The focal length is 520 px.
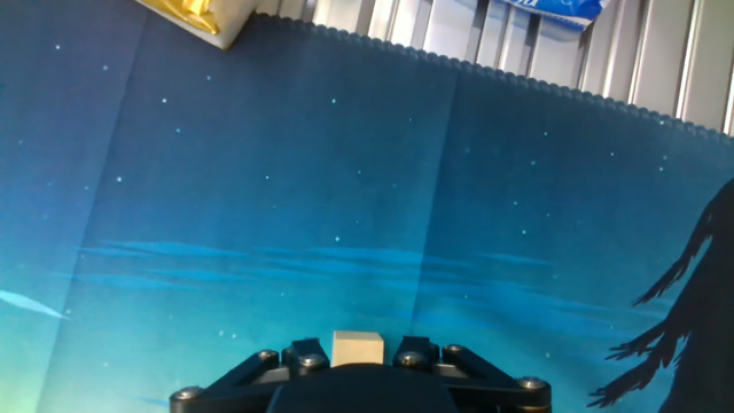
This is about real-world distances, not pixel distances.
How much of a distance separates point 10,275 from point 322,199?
0.653 ft

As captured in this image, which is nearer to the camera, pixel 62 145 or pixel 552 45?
pixel 62 145

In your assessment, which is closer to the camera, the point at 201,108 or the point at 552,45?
the point at 201,108

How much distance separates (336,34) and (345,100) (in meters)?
0.046

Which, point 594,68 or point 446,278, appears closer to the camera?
point 446,278

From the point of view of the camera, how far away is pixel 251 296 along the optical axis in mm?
338

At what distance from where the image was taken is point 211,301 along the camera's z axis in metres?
0.335

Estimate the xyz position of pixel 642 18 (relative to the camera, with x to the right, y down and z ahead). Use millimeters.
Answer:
(200, -135, 383)

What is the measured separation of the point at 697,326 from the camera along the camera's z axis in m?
0.369

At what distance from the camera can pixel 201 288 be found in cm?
33.5

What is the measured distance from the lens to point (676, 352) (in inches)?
14.38

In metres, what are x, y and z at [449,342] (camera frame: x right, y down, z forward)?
(0.053, 0.094, 0.348)

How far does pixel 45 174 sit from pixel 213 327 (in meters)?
0.144

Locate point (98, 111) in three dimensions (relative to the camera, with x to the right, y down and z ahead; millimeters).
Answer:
(-176, -58, 336)

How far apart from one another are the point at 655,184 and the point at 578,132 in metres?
0.067

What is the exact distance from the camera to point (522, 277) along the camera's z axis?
0.357m

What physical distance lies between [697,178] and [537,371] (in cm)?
18.2

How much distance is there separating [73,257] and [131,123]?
0.302 ft

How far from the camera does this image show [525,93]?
0.367m

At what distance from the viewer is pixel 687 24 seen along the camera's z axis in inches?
15.21

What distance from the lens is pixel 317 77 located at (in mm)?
353
